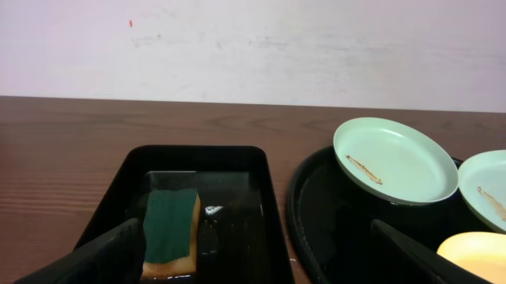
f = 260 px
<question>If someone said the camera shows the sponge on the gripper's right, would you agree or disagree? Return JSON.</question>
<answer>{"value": "disagree"}</answer>
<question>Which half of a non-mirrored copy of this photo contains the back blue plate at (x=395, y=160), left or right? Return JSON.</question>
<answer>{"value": "right"}</answer>
